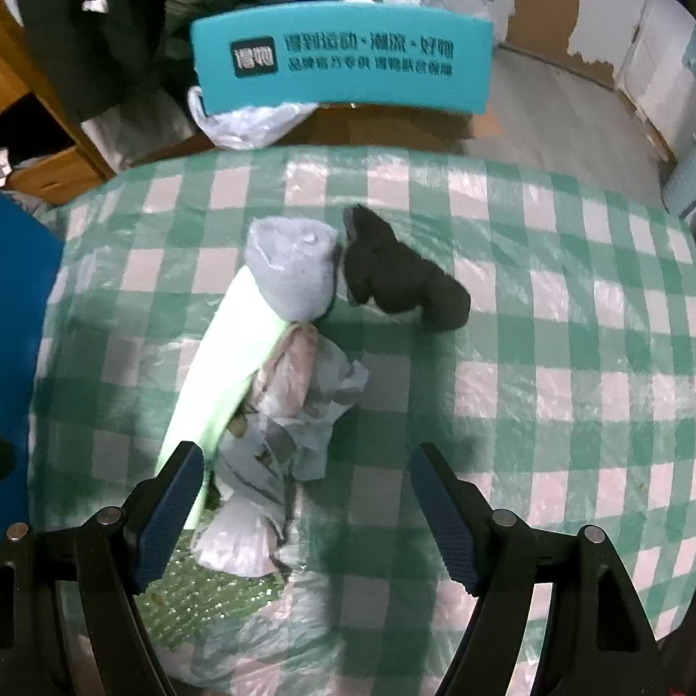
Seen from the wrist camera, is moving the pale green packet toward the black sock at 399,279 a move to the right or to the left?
right

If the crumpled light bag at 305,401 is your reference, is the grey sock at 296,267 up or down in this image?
up

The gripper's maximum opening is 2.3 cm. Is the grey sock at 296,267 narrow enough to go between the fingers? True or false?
false

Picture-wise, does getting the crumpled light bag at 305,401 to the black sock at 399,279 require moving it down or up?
up

